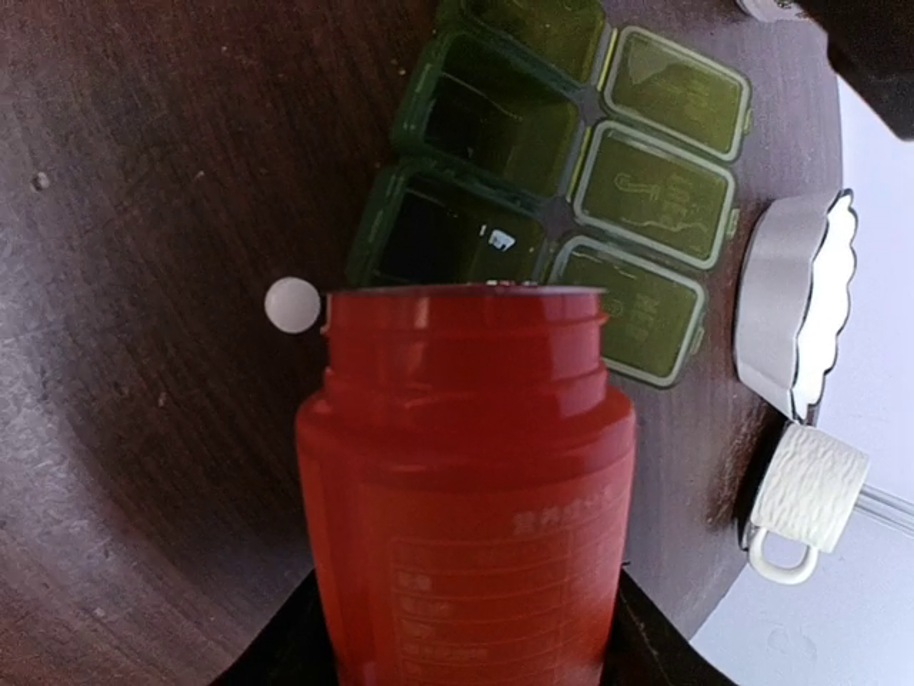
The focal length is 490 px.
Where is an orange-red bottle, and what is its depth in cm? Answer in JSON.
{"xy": [467, 432], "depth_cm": 5.9}
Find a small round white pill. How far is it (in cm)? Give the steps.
Location: (293, 300)
Edges: (273, 324), (312, 285)
Size in pixels = sqrt((312 - 273)**2 + (324 - 285)**2) = 55 px
Real size ~ 1.2 cm
Distance from the camera = focal length * real size / size in pixels = 490 * 1.2 / 55 = 10.7 cm
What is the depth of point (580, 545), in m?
0.061
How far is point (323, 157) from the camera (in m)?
0.093
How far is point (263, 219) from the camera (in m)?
0.089
